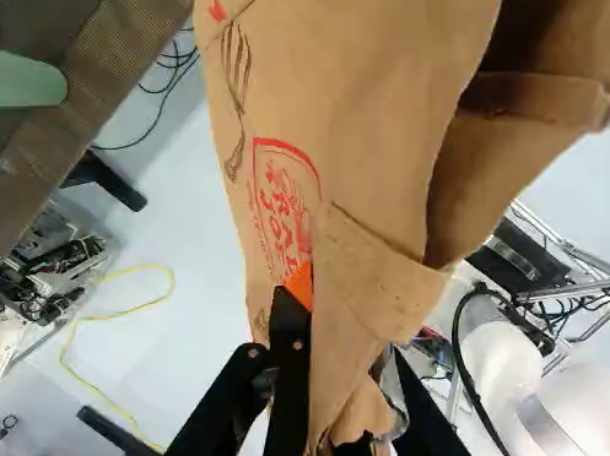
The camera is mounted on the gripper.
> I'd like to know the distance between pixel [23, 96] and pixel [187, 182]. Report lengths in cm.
76.2 centimeters.
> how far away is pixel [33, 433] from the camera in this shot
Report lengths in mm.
1642 millimeters.
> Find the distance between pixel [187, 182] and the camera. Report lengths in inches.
47.5 inches.
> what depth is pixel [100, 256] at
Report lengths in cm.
113.8 centimeters.
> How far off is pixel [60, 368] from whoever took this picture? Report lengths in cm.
149.5 centimeters.
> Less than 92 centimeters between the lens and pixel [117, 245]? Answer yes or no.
No.
